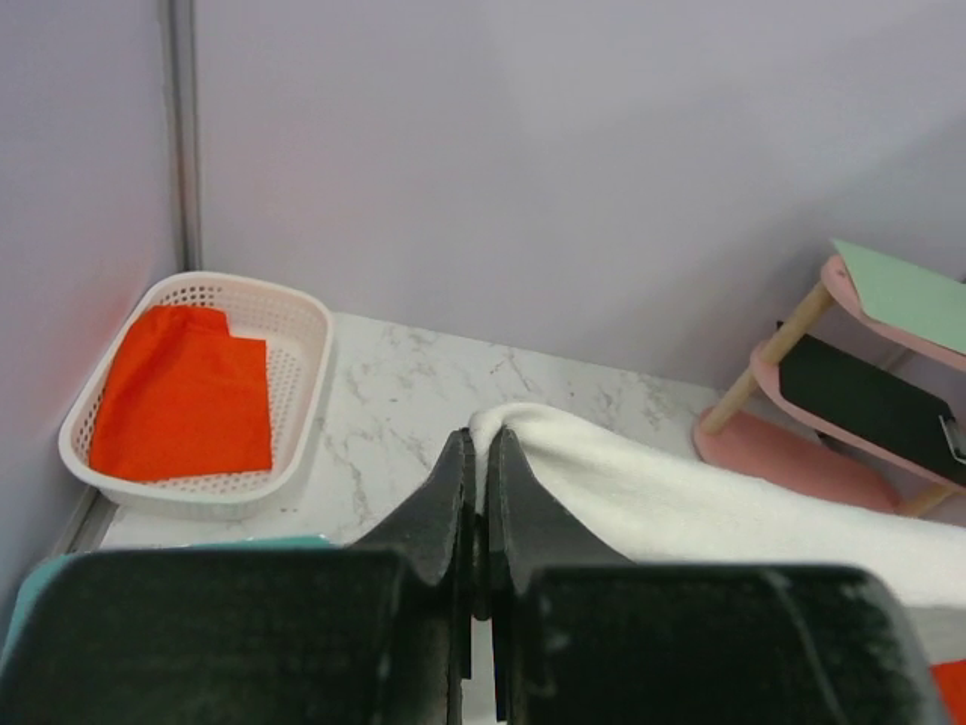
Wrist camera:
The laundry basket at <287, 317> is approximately 247 mm in width.
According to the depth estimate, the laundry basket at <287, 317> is 860 mm from the camera.
